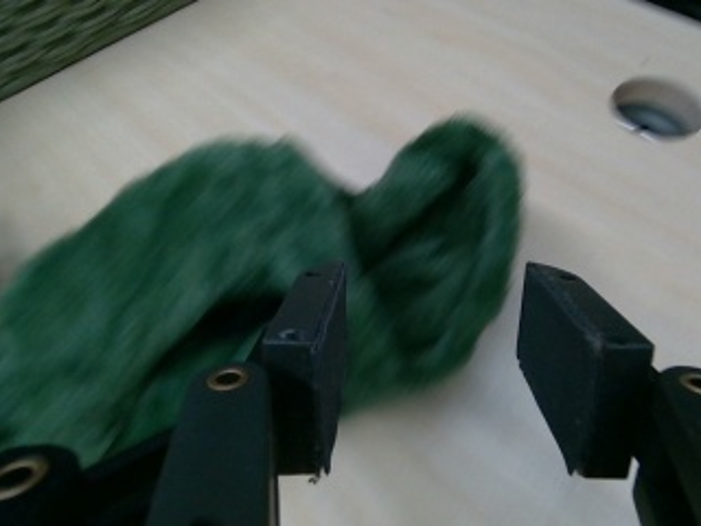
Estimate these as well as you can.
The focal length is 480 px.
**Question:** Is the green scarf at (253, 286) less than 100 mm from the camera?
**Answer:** No.

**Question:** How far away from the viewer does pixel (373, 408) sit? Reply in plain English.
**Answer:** 185 mm, roughly.

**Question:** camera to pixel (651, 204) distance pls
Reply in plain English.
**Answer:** The depth is 216 mm.

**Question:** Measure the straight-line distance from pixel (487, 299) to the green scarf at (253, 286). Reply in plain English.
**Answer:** It comes to 79 mm.

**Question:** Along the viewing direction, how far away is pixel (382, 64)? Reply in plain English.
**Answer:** 287 mm or so.

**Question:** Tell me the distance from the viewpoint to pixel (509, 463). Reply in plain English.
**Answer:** That's 170 mm.

